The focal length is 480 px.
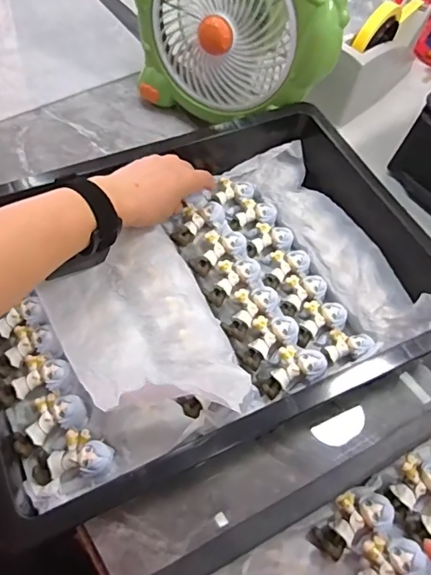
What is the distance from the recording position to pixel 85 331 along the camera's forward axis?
0.424 m

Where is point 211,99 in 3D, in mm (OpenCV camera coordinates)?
(-7, -242, 612)

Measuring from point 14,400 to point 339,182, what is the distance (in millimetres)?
427

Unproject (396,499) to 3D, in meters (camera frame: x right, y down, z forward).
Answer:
(0.145, 0.173, 0.416)

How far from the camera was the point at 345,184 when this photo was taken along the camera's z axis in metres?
0.576

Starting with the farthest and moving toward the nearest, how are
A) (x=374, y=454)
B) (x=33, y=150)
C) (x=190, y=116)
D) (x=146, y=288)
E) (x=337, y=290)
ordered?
(x=190, y=116), (x=33, y=150), (x=337, y=290), (x=146, y=288), (x=374, y=454)

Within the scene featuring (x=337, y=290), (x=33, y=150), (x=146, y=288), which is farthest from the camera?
(x=33, y=150)

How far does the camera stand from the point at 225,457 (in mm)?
446

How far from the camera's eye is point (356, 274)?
52.6 centimetres

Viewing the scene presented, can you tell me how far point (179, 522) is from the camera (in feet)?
1.348

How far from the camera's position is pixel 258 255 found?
54.7cm

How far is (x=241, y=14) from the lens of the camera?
1.919 feet

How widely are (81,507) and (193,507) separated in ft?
0.391

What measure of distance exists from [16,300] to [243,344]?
21.7cm

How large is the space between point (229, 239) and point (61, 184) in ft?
0.613

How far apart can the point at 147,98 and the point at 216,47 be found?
0.461 feet

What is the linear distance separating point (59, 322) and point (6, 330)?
5.1 centimetres

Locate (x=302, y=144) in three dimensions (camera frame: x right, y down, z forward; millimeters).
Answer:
(102, -173, 587)

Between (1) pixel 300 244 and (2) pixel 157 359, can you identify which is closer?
(2) pixel 157 359

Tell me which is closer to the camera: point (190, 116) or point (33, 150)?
point (33, 150)

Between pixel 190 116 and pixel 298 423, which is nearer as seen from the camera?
pixel 298 423

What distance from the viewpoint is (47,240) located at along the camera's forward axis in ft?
1.088

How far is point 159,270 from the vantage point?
464mm
